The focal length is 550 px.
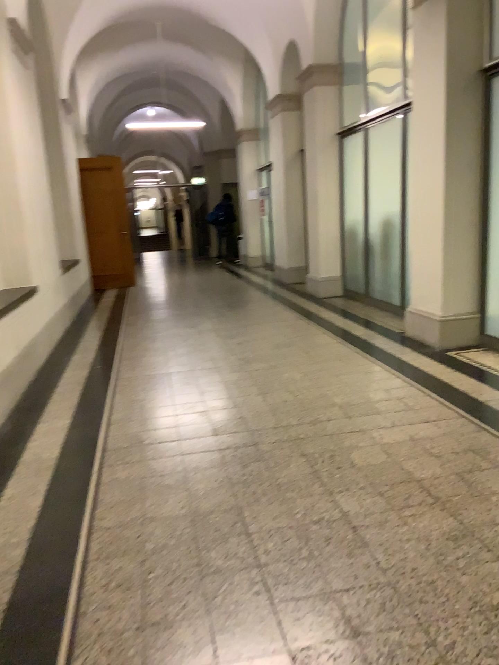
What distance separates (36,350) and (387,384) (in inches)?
107

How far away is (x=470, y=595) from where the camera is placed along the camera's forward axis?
5.69ft

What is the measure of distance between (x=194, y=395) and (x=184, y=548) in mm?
1780

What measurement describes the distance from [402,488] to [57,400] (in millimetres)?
2475

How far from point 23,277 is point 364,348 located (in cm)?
301

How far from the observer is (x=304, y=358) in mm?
4543

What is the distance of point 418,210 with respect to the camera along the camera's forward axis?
4879mm

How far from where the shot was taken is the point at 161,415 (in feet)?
11.3

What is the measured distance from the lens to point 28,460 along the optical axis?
115 inches

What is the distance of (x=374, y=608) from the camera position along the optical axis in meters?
1.70

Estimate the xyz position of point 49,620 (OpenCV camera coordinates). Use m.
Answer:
(-0.62, 0.92, 1.72)

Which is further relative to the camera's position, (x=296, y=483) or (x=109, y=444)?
(x=109, y=444)

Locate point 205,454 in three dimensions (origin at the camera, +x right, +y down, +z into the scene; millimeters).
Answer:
(-223, 672, 2861)

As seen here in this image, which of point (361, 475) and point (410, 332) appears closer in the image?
point (361, 475)

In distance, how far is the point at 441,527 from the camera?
2.10m

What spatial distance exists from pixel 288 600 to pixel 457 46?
13.7 feet

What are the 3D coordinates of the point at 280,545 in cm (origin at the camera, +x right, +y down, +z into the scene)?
(12, 82, 205)

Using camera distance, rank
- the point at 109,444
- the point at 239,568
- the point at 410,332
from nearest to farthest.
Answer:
the point at 239,568, the point at 109,444, the point at 410,332

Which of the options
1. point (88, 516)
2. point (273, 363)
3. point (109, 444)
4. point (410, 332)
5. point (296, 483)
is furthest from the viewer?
point (410, 332)

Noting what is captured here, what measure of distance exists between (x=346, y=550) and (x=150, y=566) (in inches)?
27.6

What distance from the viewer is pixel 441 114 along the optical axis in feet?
14.2

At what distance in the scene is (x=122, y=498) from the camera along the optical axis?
2447 mm
